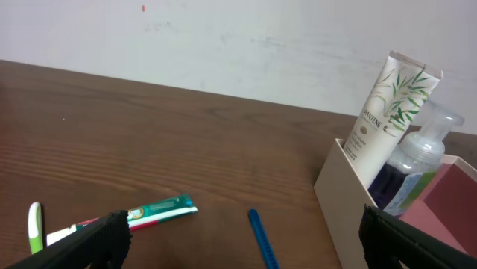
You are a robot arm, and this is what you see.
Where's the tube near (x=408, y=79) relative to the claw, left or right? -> Right for the tube near (x=408, y=79).
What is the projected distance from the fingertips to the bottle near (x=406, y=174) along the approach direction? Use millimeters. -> Close to 161 millimeters.
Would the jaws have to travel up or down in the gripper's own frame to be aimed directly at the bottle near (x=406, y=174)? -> It's down.
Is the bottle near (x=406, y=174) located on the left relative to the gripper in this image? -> no
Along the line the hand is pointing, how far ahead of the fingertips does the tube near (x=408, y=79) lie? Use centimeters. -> 16.5 centimeters from the fingertips.
